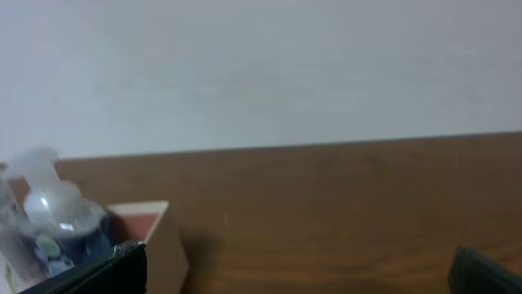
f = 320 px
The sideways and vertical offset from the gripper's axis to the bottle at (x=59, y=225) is 20.4cm to the left and 9.7cm down.
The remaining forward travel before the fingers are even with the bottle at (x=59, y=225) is 14.7cm.
